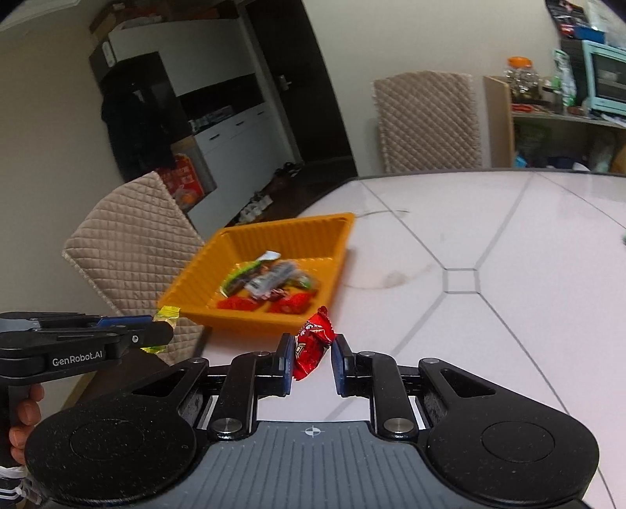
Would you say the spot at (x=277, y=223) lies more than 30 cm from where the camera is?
yes

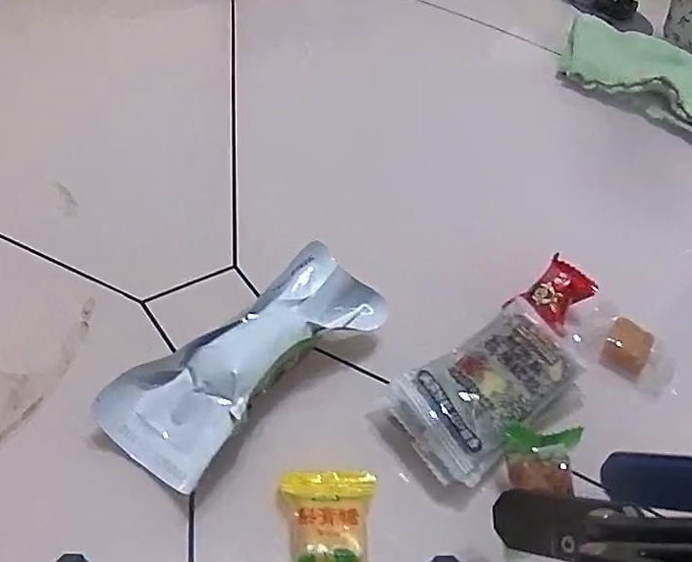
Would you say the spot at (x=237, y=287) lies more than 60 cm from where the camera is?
no

